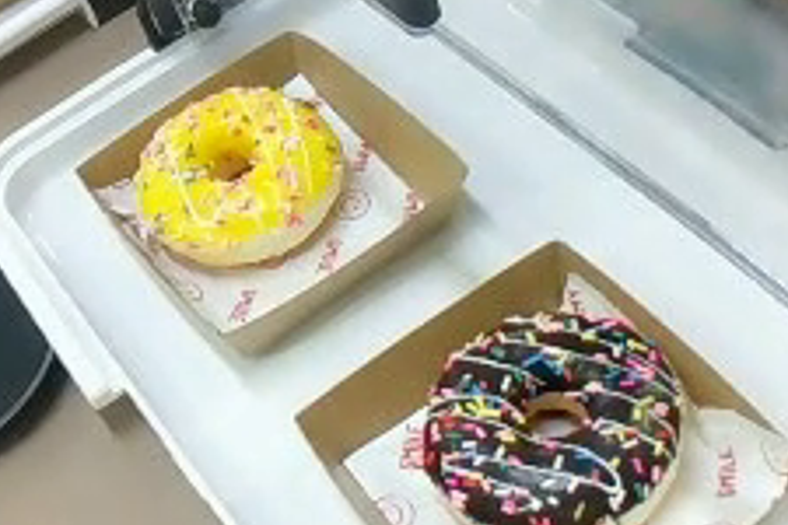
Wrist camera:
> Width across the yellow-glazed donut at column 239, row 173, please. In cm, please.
9.3 cm
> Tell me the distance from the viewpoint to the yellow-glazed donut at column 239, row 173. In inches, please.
22.6 in
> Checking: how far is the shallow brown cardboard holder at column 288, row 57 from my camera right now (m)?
0.613 m
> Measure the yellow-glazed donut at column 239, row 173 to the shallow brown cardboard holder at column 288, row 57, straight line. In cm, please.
7.6 cm
